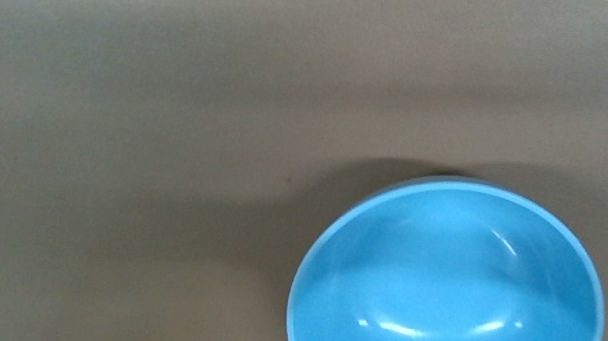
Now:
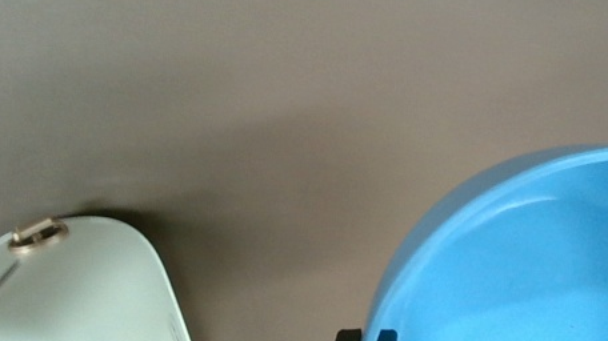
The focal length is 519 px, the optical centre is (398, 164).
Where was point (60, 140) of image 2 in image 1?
[134, 293]
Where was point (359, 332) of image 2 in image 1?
on the gripper
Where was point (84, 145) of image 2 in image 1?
[164, 308]
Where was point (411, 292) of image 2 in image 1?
moved
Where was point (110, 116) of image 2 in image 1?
[212, 280]
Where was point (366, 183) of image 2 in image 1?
out of view
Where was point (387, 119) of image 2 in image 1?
out of view
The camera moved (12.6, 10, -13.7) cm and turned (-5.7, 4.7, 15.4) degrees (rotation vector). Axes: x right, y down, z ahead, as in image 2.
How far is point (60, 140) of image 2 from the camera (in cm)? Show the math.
Match in image 1: (134, 293)
Lens distortion: small
With the camera's turn undone = (134, 293) rotated by (5.7, -4.7, -15.4) degrees = (125, 316)
Disparity in y = 316 - 140 = 176 px
Pixels from centre = 316 - 164 = 152 px
Depth = (focal length * move down - pixels from centre * move ahead) / disparity = (519 * 10 - 152 * (-13.7)) / 176 = (5190 - (-2082.4)) / 176 = 7272.4 / 176 = 41.3 cm
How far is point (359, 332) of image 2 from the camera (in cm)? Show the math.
Match in image 1: it moves with the camera, so can't triangulate
Depth ≈ 16.0 cm
